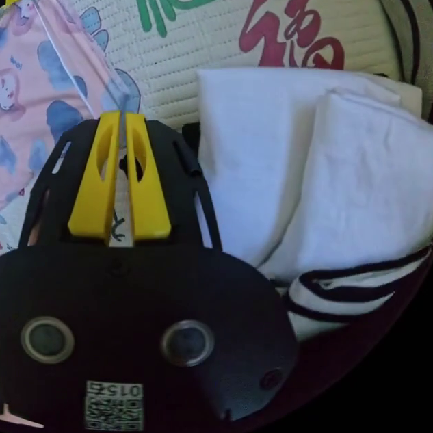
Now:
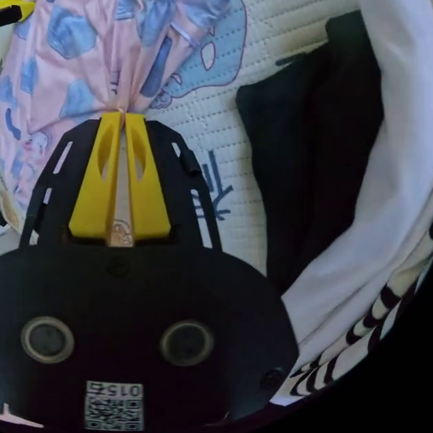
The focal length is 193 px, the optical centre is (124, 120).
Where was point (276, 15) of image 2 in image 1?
[162, 104]
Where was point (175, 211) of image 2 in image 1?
on the gripper
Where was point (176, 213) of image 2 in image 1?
on the gripper
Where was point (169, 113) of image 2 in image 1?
hidden
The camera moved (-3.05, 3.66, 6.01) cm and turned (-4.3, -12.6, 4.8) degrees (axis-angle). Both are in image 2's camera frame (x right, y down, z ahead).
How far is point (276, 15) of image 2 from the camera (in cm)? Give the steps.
Same point in image 1: (162, 104)
Lens distortion: too large to triangulate
Estimated depth ~ 8.7 cm
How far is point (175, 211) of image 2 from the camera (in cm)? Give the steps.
Same point in image 1: it moves with the camera, so can't triangulate
Estimated depth ~ 6.5 cm
